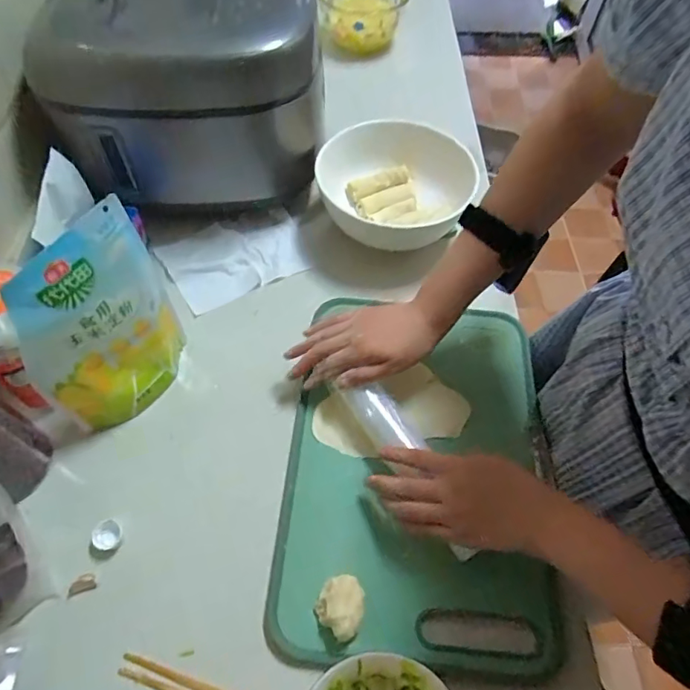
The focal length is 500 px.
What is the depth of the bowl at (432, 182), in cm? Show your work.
Edge pixels: (315, 180), (479, 180)
Physical span ~ 21.3 cm
Span in pixels = 479 - 315 = 164 px
Distance = focal length * physical span / span in pixels = 500 * 21.3 / 164 = 64.9 cm
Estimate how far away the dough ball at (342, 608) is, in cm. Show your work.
Edge pixels: (340, 574), (340, 643)
Physical span ~ 5.7 cm
Span in pixels = 643 - 574 = 69 px
Distance = focal length * physical span / span in pixels = 500 * 5.7 / 69 = 41.3 cm
